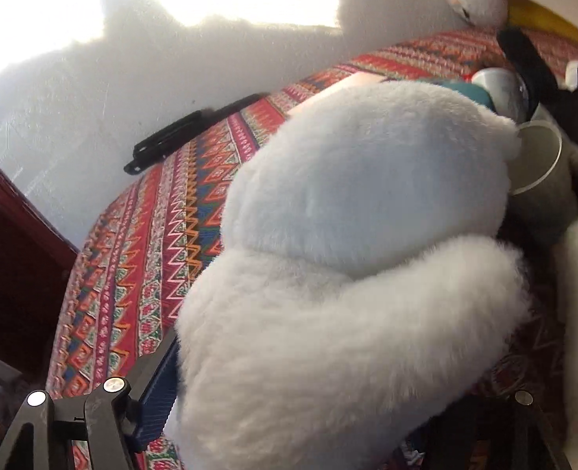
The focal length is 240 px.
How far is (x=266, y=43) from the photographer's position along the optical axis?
444 millimetres

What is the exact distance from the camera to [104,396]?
0.059m

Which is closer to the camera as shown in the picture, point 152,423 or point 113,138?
point 152,423

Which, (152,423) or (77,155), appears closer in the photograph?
(152,423)

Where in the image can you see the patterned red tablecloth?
[163, 248]

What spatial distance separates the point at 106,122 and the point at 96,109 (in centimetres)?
4.3

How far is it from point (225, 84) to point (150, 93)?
0.172 m

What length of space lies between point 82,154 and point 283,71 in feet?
1.717

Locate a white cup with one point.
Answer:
[537,169]

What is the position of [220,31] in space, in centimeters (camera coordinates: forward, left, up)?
(39.7, 14.4, 43.8)

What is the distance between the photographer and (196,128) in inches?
20.14

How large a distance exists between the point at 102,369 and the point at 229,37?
62.3 centimetres

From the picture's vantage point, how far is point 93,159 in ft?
1.496

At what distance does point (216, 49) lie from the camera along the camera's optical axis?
1.385ft

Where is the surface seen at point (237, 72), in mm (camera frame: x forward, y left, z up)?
(470, 112, 363)

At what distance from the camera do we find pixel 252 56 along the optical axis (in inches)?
17.95

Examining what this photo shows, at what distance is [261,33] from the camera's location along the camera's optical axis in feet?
1.395

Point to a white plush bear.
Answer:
(341, 263)

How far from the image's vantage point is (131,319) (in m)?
0.225
